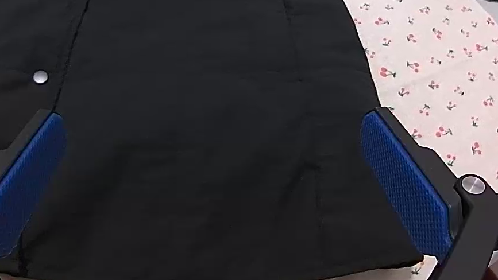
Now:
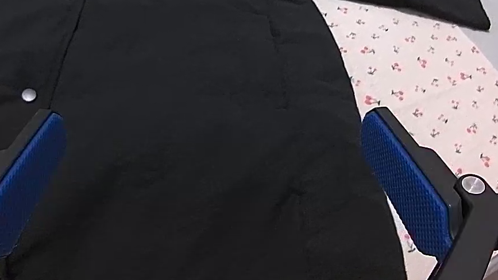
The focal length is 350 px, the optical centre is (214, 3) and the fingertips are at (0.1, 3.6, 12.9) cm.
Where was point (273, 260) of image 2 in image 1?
[287, 238]
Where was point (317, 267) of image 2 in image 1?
[332, 244]
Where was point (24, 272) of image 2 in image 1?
[36, 258]
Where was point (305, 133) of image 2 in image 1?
[319, 106]
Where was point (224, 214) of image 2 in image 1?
[237, 192]
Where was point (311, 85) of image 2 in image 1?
[325, 57]
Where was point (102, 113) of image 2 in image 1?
[113, 94]
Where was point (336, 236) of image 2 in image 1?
[352, 212]
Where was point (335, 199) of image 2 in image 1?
[350, 174]
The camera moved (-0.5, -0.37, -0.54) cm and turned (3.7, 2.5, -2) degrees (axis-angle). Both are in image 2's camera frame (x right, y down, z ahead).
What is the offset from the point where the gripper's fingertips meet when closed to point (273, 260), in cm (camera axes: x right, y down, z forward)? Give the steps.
Match in image 1: (287, 238)
Lens distortion: too large to triangulate
Depth by eye ~ 19.2 cm
Right of the camera ~ 4.1 cm
Down from the camera ~ 17.8 cm
Offset = (right, down, depth) - fingertips = (4.1, 17.8, 19.2) - (0.1, 3.6, 12.9) = (4.0, 14.2, 6.3) cm
Is that point where the fingertips would close? no
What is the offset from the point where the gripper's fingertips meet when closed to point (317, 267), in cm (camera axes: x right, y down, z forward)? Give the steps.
Match in image 1: (332, 244)
Lens distortion: too large to triangulate
Depth by eye ~ 18.5 cm
Right of the camera ~ 7.2 cm
Down from the camera ~ 18.5 cm
Offset = (right, down, depth) - fingertips = (7.2, 18.5, 18.5) - (0.1, 3.6, 12.9) = (7.1, 14.9, 5.6) cm
Is that point where the fingertips would close? no
